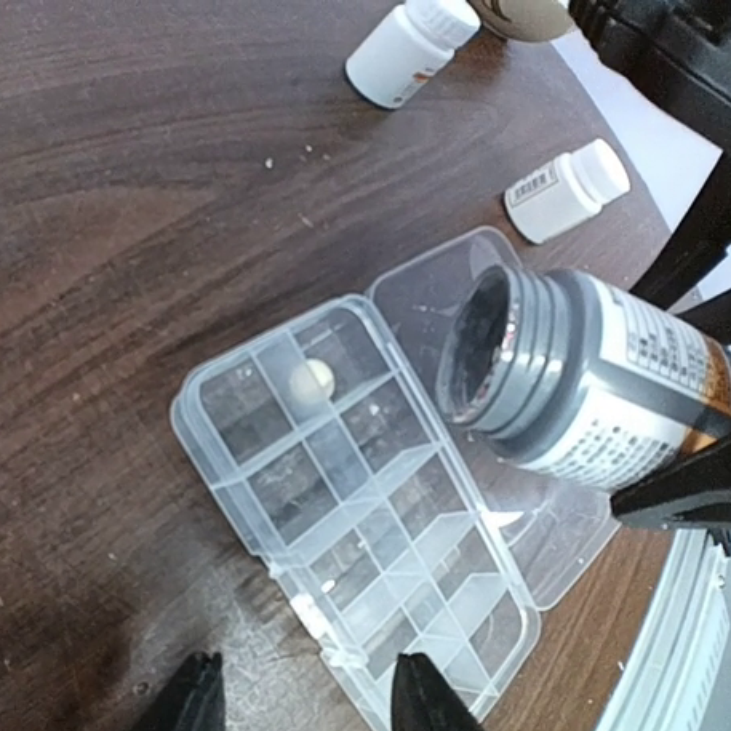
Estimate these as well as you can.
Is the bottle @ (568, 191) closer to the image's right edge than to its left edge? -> yes
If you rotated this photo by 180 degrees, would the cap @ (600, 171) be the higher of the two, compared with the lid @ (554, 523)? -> no
